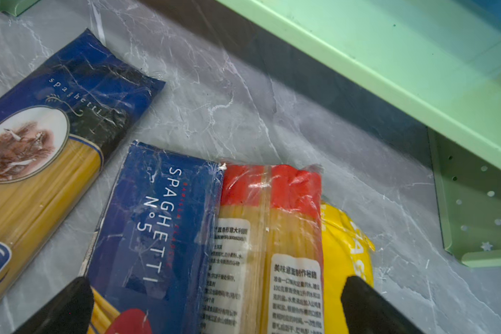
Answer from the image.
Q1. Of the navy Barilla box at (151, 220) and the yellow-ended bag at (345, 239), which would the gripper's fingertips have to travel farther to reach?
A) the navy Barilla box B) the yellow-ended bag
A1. B

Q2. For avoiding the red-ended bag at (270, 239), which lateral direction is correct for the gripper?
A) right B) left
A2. B

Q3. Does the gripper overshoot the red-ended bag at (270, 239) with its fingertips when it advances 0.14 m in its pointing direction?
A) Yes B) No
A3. A

